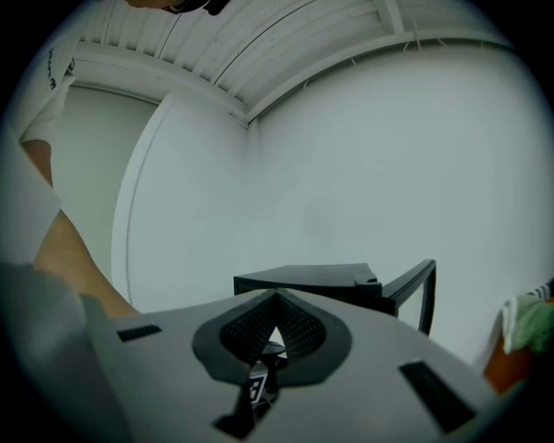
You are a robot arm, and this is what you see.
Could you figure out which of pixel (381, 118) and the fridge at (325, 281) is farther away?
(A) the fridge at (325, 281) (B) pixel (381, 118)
(B) pixel (381, 118)
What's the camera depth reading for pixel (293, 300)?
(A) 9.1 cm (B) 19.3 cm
(A) 9.1 cm
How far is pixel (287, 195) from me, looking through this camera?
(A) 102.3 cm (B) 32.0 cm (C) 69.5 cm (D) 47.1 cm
(A) 102.3 cm
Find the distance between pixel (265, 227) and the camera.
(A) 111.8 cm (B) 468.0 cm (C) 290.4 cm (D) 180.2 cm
(A) 111.8 cm
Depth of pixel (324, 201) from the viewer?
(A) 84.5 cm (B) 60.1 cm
(A) 84.5 cm
